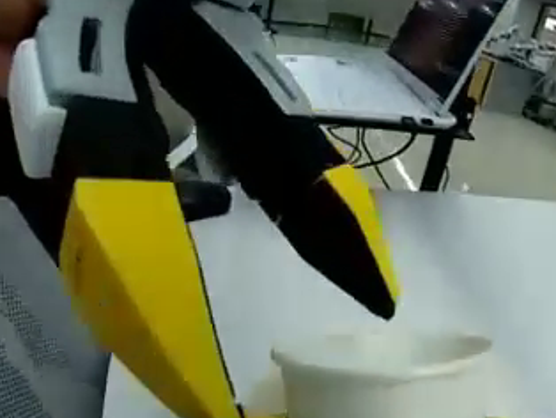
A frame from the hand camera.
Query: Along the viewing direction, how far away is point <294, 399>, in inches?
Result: Point <294, 399> sits about 3.2in away.
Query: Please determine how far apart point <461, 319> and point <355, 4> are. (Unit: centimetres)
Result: Around 578.1cm, point to point.
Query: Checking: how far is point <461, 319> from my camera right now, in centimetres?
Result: Looks like 35.4cm.
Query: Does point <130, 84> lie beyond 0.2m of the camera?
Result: nope
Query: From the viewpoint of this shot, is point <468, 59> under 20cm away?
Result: nope
